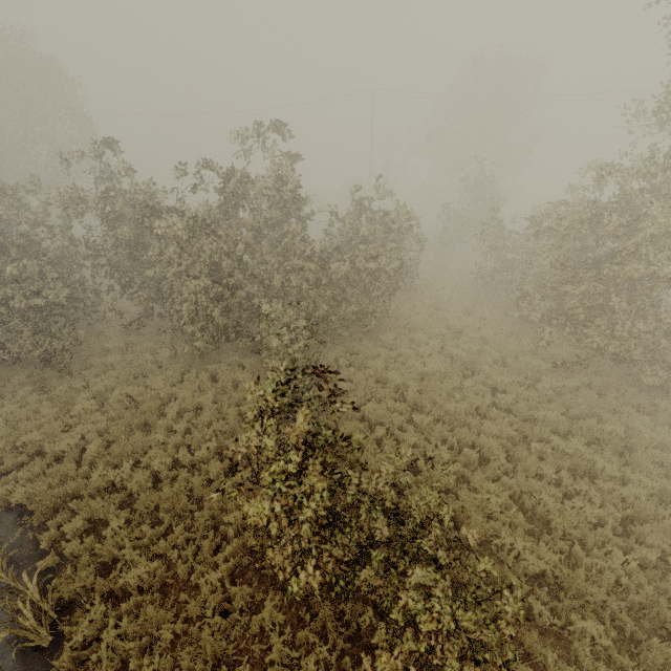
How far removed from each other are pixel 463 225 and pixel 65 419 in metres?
24.2

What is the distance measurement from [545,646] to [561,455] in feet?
14.4

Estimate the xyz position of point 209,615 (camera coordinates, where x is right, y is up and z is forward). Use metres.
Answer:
(-2.04, -4.54, 5.43)

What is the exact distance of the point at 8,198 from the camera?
12.8m

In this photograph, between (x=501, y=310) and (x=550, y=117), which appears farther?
(x=550, y=117)

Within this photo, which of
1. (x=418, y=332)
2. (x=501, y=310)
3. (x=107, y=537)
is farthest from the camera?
(x=501, y=310)

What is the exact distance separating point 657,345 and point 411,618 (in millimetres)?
11102

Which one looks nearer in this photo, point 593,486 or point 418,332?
point 593,486

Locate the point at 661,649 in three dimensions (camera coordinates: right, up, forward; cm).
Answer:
(502, -484, 518)

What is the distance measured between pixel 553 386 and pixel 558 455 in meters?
2.92

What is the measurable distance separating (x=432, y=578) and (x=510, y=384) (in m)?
8.25

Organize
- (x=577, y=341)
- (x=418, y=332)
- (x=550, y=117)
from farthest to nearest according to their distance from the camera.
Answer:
(x=550, y=117), (x=418, y=332), (x=577, y=341)

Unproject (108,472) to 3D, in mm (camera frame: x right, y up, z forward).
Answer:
(-5730, -3454, 8469)

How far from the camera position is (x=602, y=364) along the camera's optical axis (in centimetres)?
1171

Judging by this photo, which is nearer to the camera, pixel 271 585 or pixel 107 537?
pixel 271 585

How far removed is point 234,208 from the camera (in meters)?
11.0

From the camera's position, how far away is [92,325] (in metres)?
14.2

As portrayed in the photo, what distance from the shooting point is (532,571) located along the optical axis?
20.5 feet

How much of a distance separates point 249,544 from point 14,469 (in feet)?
23.1

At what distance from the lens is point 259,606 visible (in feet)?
19.7

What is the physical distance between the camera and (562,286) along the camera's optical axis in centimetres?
1041

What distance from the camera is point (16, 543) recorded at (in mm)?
7117
